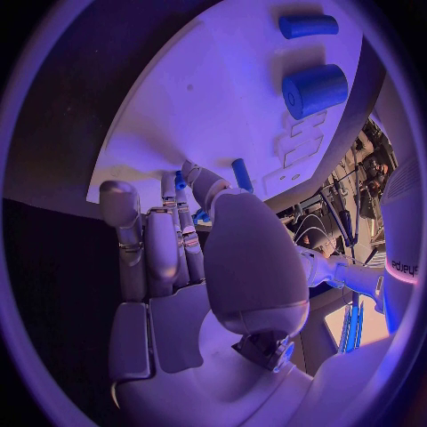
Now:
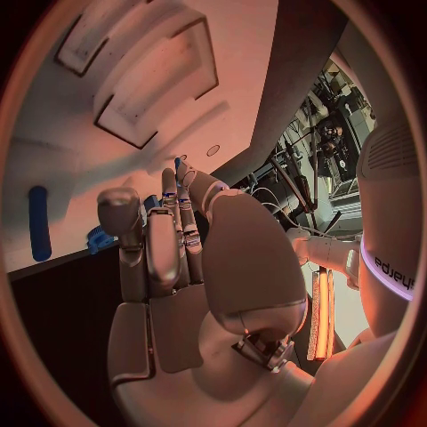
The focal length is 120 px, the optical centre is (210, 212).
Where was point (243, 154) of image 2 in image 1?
[302, 184]
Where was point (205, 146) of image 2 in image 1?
[293, 173]
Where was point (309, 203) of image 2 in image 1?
[350, 237]
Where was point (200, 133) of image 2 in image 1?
[295, 166]
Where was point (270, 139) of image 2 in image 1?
[324, 173]
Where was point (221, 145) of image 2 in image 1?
[298, 174]
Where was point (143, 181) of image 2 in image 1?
[258, 184]
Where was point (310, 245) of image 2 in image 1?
[348, 270]
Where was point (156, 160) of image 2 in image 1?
[272, 174]
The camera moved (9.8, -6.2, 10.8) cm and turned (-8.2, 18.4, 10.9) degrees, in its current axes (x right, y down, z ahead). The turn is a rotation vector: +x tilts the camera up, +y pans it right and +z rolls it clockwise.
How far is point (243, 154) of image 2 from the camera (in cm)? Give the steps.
Match in image 1: (302, 184)
Lens distortion: too large to triangulate
Depth ~ 29.2 cm
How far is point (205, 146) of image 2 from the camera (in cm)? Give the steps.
Match in image 1: (293, 173)
Lens distortion: too large to triangulate
Depth ~ 15.3 cm
